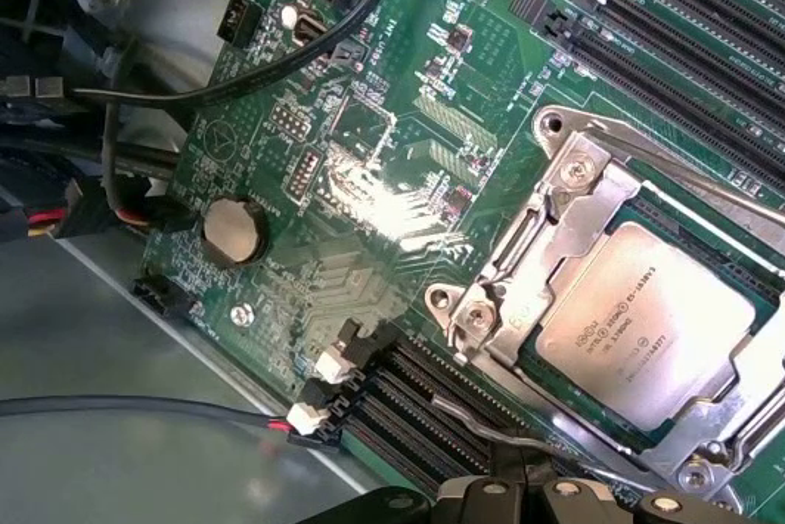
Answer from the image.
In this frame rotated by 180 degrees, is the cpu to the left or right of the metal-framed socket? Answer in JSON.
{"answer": "left"}
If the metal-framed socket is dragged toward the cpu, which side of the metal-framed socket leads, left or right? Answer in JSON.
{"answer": "right"}
